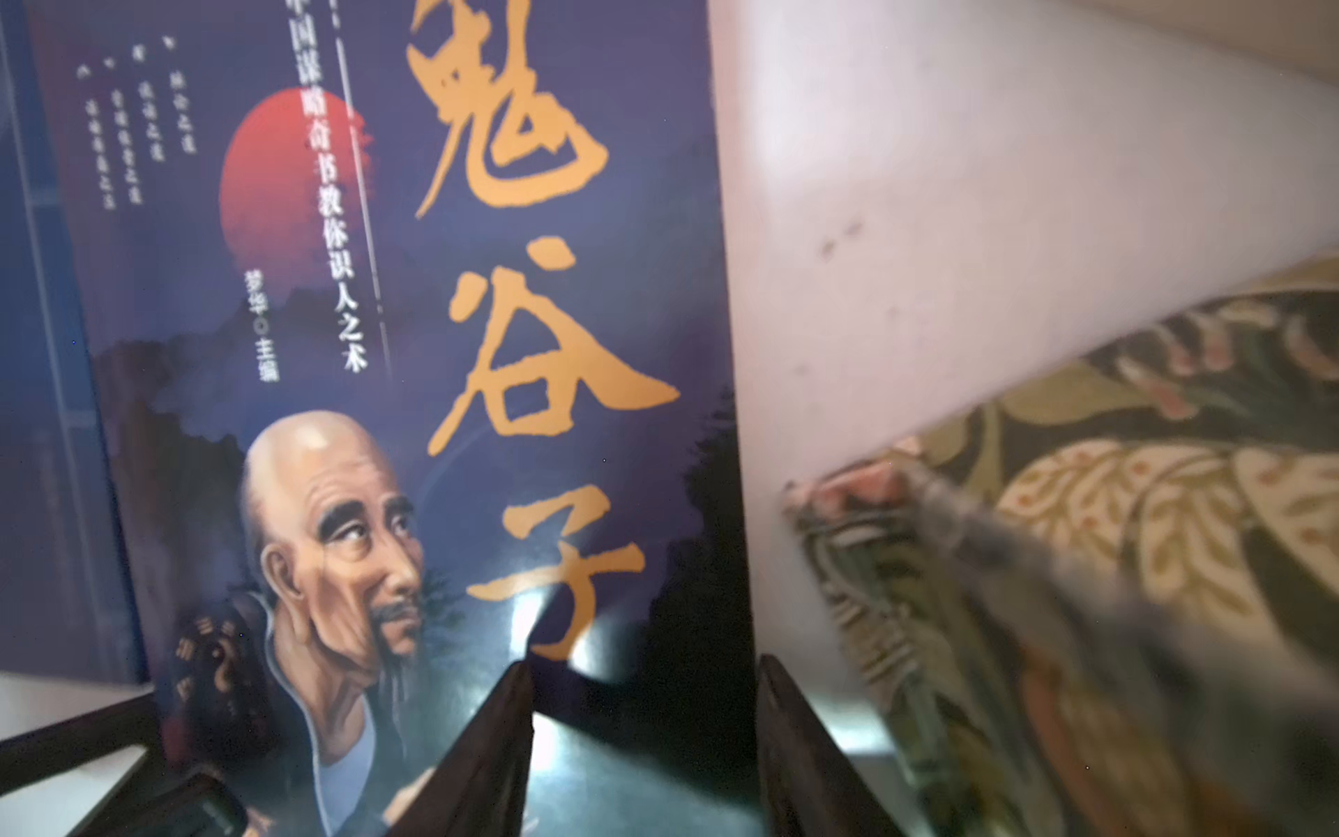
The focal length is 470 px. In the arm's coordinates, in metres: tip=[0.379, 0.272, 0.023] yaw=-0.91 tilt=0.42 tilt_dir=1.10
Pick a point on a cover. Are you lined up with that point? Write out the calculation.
Cover: at (392, 204)
Going straight down, the gripper lands at: (653, 685)
Gap right in the picture ~ -0.053 m
Gap up in the picture ~ 0.090 m
Picture right, in the arm's axes = (cos(yaw), sin(yaw)) = (cos(-0.91), sin(-0.91)) = (0.614, -0.790)
Picture up, in the arm's axes = (-sin(yaw), cos(yaw)) = (0.790, 0.614)
Move = gap right * picture right + gap up * picture up = -0.053 * (0.614, -0.790) + 0.090 * (0.790, 0.614) = (0.039, 0.097) m
Goal = tip + move = (0.379, 0.272) + (0.039, 0.097) = (0.418, 0.369) m
Length of the move = sqrt(0.039**2 + 0.097**2) = 0.105 m
Lined up (within 0.02 m)? 0.105 >= 0.02, so no
